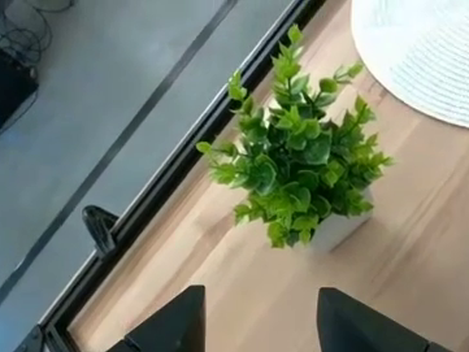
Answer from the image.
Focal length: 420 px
[INFO] the plant at pixel column 303, row 160 distance (gripper tips): 16.7cm
